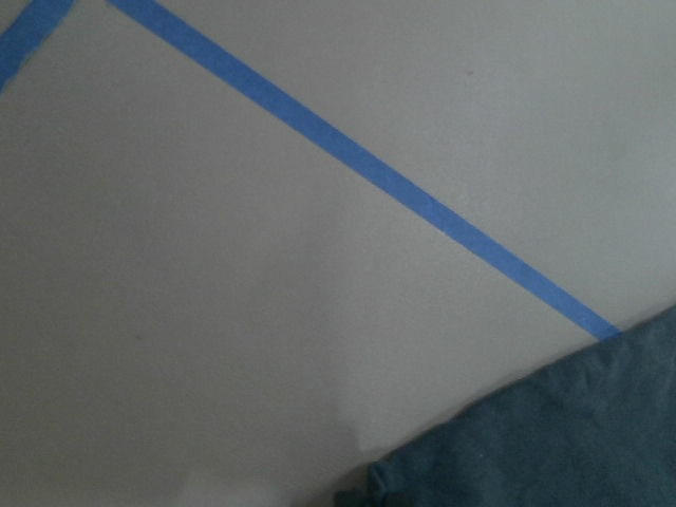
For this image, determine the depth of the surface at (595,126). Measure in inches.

9.4 in

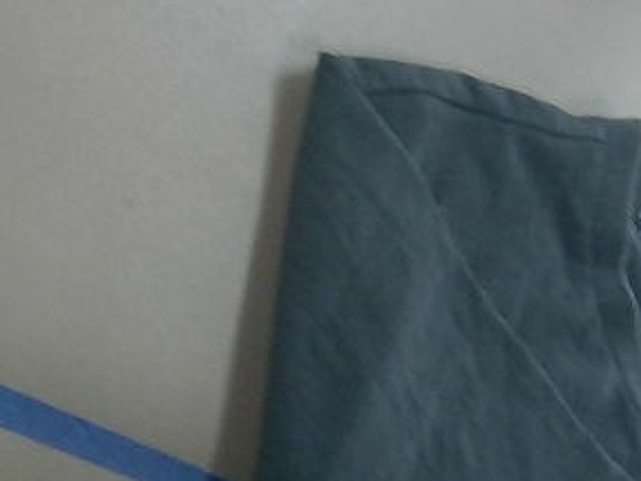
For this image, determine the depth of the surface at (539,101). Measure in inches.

15.4 in

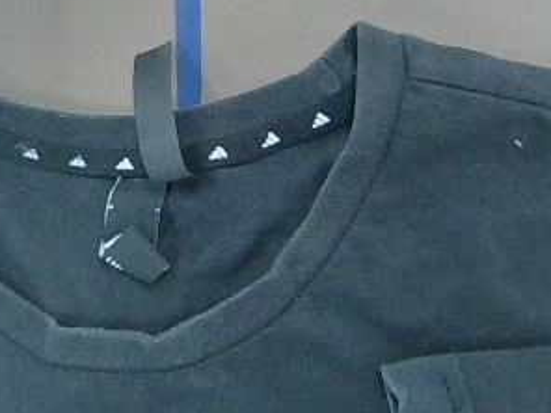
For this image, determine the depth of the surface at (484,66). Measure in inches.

11.3 in

